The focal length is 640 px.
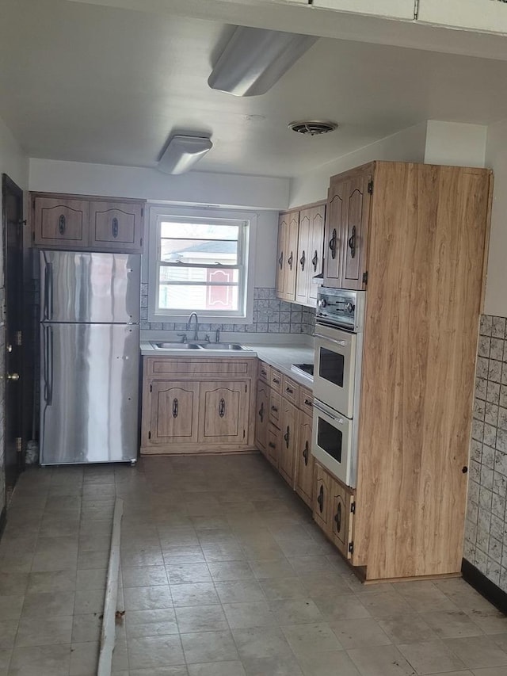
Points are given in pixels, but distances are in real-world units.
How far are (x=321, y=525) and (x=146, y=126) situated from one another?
8.26ft

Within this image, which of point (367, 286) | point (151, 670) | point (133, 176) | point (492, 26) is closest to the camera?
point (492, 26)

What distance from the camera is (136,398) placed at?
16.6ft

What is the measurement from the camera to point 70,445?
4949 millimetres

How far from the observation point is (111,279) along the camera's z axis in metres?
4.91

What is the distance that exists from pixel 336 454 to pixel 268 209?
2.90 meters

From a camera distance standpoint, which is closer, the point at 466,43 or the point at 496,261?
the point at 466,43

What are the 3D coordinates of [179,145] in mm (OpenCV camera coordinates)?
(-460, -1196, 3971)

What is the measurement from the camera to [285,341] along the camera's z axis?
239 inches

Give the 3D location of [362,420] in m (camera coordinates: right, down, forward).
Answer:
(0.54, 0.41, 3.19)

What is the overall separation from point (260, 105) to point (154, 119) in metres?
0.69

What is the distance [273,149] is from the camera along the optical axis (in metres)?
4.25

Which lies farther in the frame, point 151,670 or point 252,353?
point 252,353

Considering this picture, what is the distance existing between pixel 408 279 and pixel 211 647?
75.2 inches

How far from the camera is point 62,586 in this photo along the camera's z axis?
3.15 metres

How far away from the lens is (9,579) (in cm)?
319

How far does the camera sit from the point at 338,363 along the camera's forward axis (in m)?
3.38

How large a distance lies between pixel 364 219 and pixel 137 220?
268 cm

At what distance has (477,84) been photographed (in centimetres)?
261

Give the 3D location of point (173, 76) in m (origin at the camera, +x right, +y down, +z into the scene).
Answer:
(-0.34, -1.10, 2.69)

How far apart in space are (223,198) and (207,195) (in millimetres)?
142

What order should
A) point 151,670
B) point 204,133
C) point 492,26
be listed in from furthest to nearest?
point 204,133 → point 151,670 → point 492,26

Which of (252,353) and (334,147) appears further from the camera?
(252,353)
